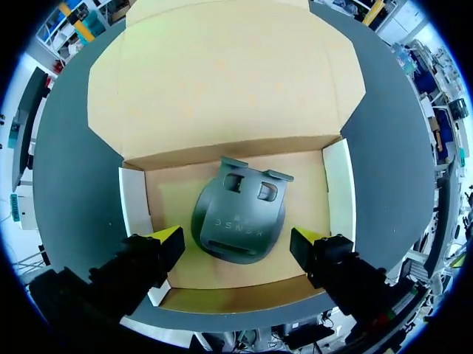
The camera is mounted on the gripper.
Input: Determine the physical width of the stand at pixel (239,219).
(A) 8.2 cm (B) 13.1 cm
Output: (A)
Input: Tell me the distance from the viewpoint to the stand at pixel (239,219).
(A) 11.8 cm (B) 7.8 cm (C) 18.0 cm
Output: (A)
